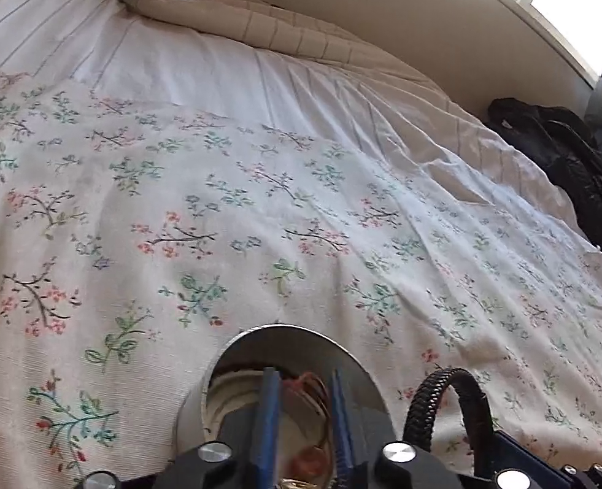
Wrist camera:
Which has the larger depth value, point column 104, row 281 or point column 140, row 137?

Point column 140, row 137.

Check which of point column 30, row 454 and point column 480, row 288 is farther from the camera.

Point column 480, row 288.

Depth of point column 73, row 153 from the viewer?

28.9 cm.

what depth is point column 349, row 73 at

70.9 cm.

